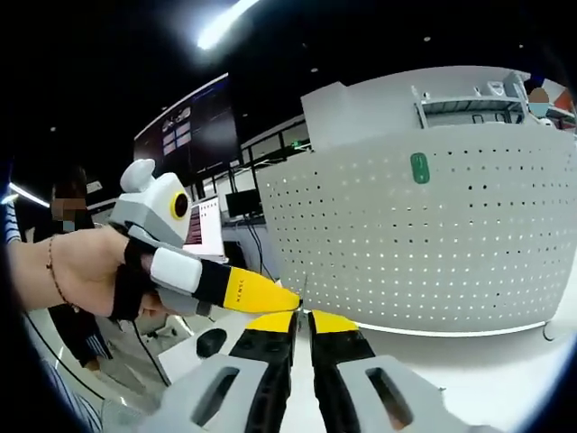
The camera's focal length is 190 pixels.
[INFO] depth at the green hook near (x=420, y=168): 9.0 inches
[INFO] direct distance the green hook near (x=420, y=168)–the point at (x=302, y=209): 9.2 inches
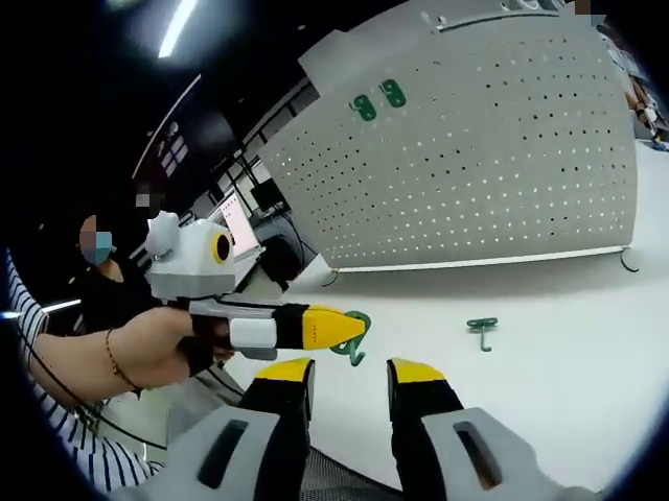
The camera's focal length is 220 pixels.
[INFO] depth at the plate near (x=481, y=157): 9.5 inches
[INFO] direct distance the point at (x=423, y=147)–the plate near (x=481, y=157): 3.4 inches
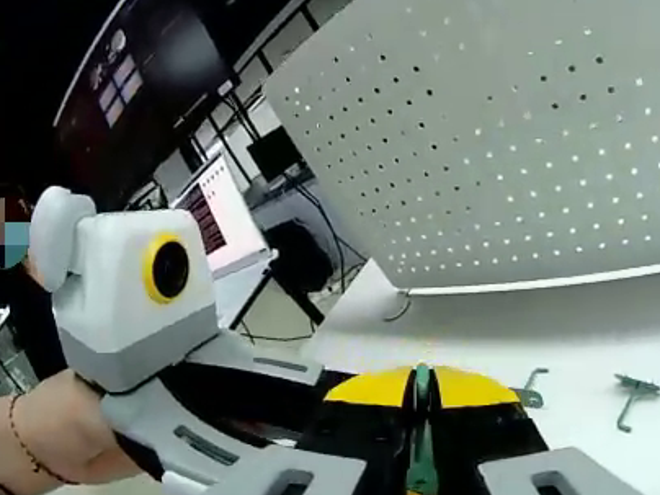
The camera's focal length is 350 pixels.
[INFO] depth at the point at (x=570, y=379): 9.4 inches
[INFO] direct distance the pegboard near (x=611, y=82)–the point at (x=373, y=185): 11.3 inches
